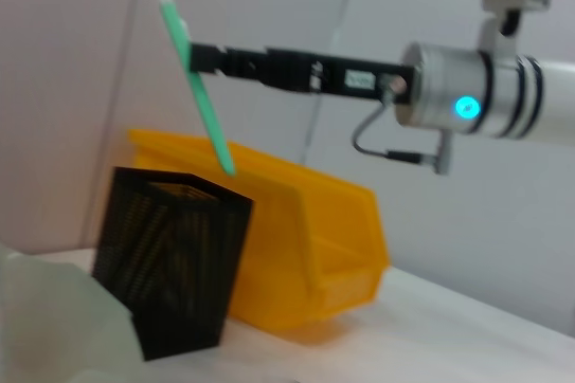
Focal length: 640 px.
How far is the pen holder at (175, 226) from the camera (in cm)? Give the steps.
True size ≈ 9.4 cm
Edges: (98, 251), (233, 281)
Apparent size = √((233 − 98)² + (281 − 251)²) = 138 px
Depth = focal length × true size ÷ apparent size = 640 × 9.4 ÷ 138 = 43.6 cm
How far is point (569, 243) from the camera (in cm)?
82.7
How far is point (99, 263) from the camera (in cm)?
44.1
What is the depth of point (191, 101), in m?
0.68
